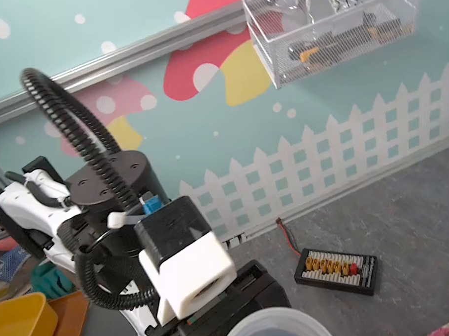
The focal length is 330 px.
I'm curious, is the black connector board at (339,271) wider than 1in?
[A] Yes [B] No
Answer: A
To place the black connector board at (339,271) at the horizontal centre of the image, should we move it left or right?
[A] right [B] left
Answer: B
